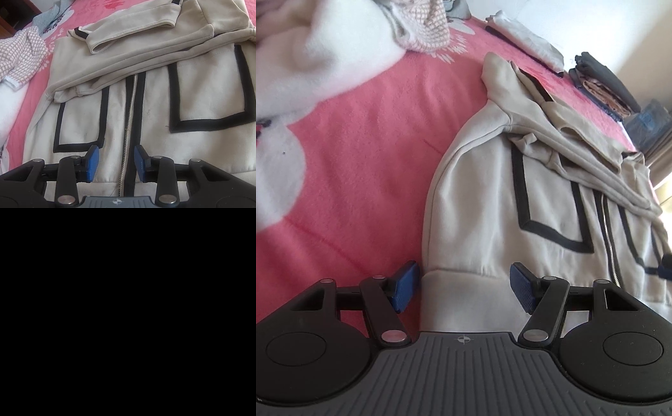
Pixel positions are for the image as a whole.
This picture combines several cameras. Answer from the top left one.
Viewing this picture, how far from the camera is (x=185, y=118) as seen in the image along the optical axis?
20.6 centimetres

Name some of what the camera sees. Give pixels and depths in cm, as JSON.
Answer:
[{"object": "beige jacket", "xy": [165, 97], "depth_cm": 24.0}]

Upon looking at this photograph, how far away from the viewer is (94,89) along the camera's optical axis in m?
0.309

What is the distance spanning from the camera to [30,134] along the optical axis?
32.1cm

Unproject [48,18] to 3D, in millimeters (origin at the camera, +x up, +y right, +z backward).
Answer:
(388, -351, -654)

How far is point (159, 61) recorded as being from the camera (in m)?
0.260

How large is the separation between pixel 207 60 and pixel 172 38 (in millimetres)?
82

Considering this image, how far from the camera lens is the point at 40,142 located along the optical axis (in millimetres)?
310

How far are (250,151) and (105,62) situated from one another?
246 millimetres

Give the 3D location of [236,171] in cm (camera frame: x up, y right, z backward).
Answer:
(-6.8, 11.2, -14.2)

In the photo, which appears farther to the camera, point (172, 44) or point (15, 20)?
point (15, 20)

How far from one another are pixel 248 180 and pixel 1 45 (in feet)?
2.106

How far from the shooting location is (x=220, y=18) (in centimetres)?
22.2

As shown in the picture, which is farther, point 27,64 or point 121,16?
point 27,64

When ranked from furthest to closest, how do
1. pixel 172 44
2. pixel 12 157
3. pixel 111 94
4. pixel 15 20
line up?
pixel 15 20, pixel 12 157, pixel 111 94, pixel 172 44

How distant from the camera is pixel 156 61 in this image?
0.261m

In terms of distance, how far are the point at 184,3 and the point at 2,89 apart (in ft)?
1.689

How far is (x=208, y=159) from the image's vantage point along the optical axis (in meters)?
0.170
